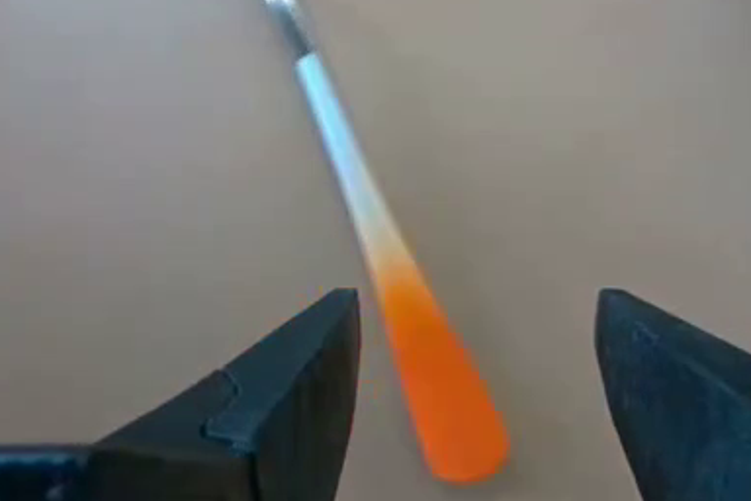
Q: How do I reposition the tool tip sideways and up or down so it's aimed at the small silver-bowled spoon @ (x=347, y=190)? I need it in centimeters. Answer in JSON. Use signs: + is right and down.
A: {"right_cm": -2.7, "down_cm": -1.1}
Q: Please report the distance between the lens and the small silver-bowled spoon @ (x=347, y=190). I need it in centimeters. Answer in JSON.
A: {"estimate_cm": 13.9}
